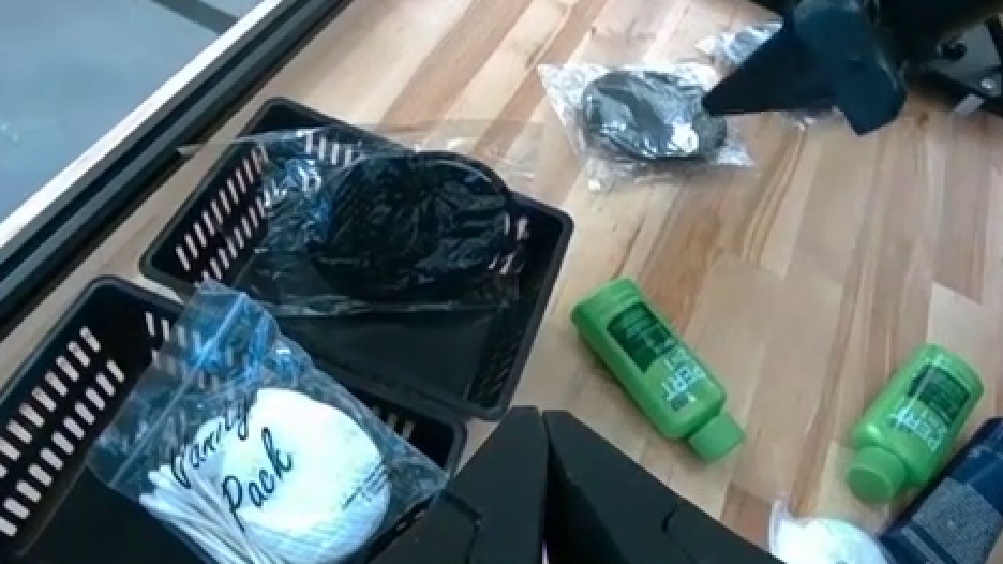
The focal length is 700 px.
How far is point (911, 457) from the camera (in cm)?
32.8
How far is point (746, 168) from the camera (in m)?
0.445
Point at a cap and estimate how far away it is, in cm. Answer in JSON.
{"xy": [877, 477], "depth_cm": 32.7}
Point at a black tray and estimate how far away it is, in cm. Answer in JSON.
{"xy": [448, 359], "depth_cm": 33.0}
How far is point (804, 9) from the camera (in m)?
0.267
